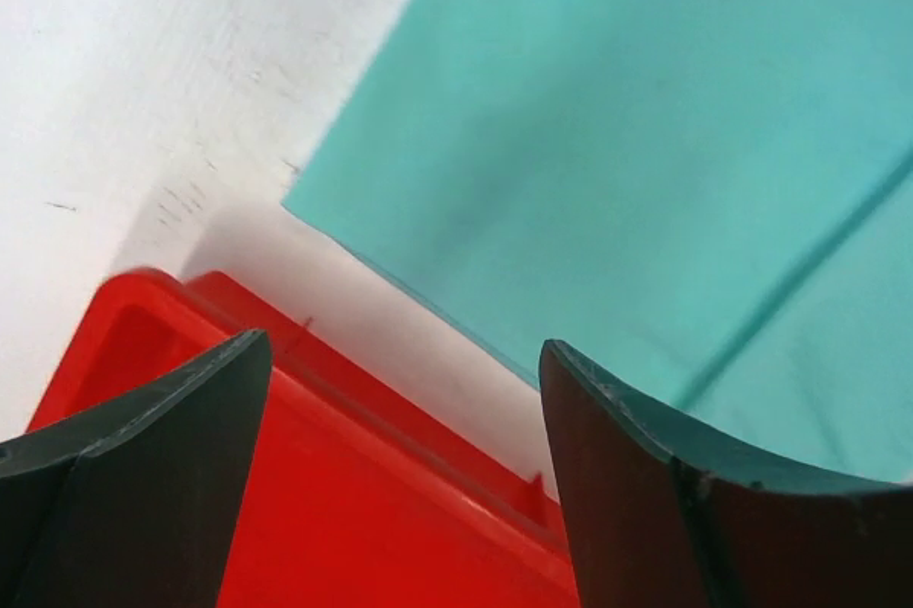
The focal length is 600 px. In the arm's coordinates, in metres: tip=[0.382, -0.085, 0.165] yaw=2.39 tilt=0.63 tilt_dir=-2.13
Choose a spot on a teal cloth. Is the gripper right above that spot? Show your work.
Teal cloth: pixel (624, 137)
Going straight down, the gripper lands at: (461, 234)
Offset right in the image ~ 0.074 m
Offset up in the image ~ 0.047 m
Image right, in the arm's axes = (cos(yaw), sin(yaw)) = (cos(2.39), sin(2.39)) = (-0.731, 0.683)
Image up, in the arm's axes = (-sin(yaw), cos(yaw)) = (-0.683, -0.731)
Move = offset right * image right + offset up * image up = 0.074 * (-0.731, 0.683) + 0.047 * (-0.683, -0.731) = (-0.086, 0.016) m
Target = tip + move = (0.382, -0.085) + (-0.086, 0.016) = (0.296, -0.069) m
Length of the move = sqrt((-0.086)**2 + 0.016**2) = 0.087 m
Lined up (within 0.02 m)? 0.087 >= 0.02, so no
